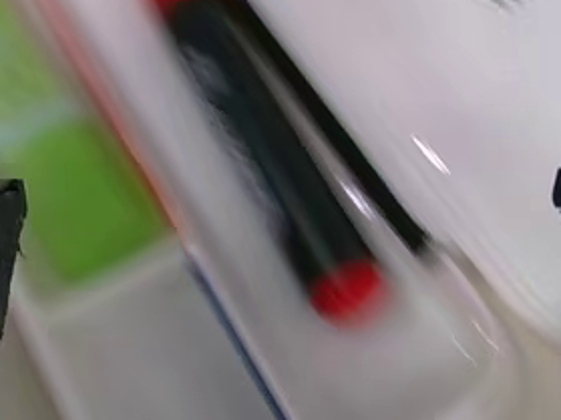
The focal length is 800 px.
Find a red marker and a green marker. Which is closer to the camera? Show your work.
Red marker: pixel (318, 240), depth ≈ 18.4 cm
Green marker: pixel (3, 61), depth ≈ 22.2 cm
Comparison: 18.4 < 22.2
Closer to the camera: red marker
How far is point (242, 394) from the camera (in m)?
0.170
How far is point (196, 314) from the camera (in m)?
0.182
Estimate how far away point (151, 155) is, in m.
0.205
